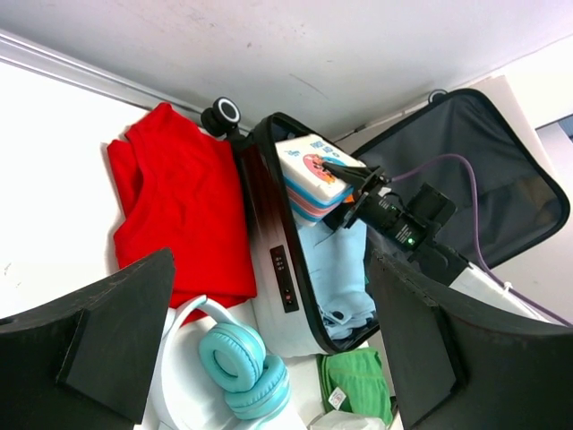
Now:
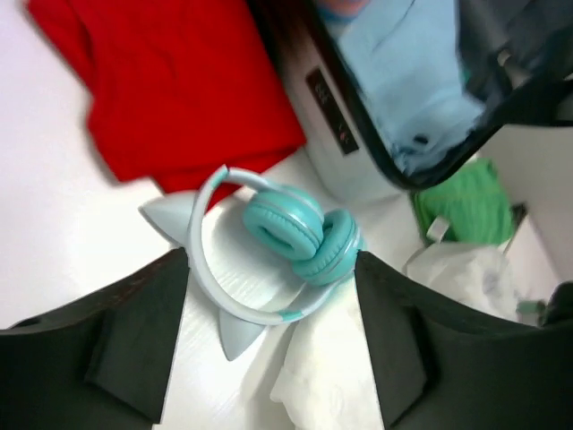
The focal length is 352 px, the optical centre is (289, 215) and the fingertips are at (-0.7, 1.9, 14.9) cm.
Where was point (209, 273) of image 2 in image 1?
[161, 387]
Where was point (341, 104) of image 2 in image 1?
[293, 274]
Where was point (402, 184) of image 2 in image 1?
[325, 344]
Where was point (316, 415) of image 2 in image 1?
out of view
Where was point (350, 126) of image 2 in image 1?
[296, 291]
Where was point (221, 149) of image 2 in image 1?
[200, 282]
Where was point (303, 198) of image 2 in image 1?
[255, 335]
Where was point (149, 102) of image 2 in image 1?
[162, 233]
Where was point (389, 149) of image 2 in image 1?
[320, 314]
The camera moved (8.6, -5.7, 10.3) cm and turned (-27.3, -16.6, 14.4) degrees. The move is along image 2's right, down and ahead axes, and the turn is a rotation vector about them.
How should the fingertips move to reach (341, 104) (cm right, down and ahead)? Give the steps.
Same point in image 1: (293, 274)
Lens distortion: small
Without the rotation = (293, 274) rotated by (27.3, 16.6, -14.4) degrees = (395, 84)
Shift in x = 395 - 341 = 54 px
Pixels from centre = 395 - 289 = 106 px
Depth = (focal length × move right - pixels from centre × move ahead) / shift = (352 × 8.6 - 106 × 10.3) / 54 = (3027.2 - 1091.8) / 54 = 1935.4 / 54 = 35.8 cm
Right of the camera = (x - centre x) × depth / focal length = (341 - 289) × 35.8 / 352 = 5.3 cm
Down from the camera = (y - centre y) × depth / focal length = (104 - 215) × 35.8 / 352 = -11.3 cm
From the fingertips = (right, down, depth) - fingertips = (5.3, -11.3, 35.8) - (-0.7, 1.9, 14.9) = (6.0, -13.2, 20.9) cm
Would the fingertips close on that exact spot? no
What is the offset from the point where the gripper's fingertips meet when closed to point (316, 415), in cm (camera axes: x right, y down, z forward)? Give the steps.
Same point in image 1: out of view, so can't triangulate
Depth by eye ≈ 31.2 cm
Right of the camera ≈ 2.4 cm
Down from the camera ≈ 17.9 cm
From the fingertips = (right, down, depth) - fingertips = (2.4, 17.9, 31.2) - (-0.7, 1.9, 14.9) = (3.1, 16.0, 16.3) cm
Would the fingertips close on that exact spot? no
